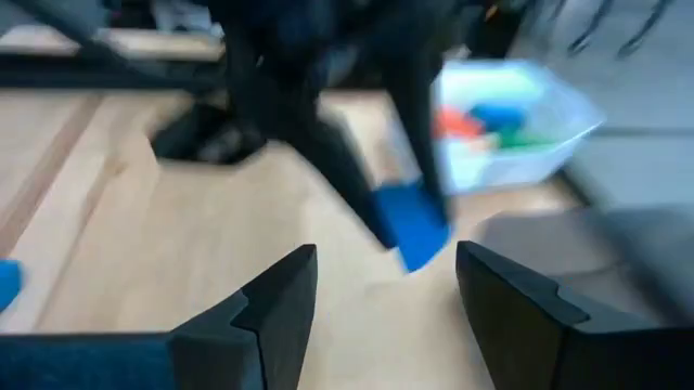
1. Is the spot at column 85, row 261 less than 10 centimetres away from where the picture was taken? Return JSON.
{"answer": false}
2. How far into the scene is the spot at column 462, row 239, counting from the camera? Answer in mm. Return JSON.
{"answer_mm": 346}
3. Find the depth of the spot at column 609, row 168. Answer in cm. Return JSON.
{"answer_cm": 186.6}
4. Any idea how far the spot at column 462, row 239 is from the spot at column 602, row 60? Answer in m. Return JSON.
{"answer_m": 3.616}
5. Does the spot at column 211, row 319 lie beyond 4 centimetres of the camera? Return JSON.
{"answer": true}
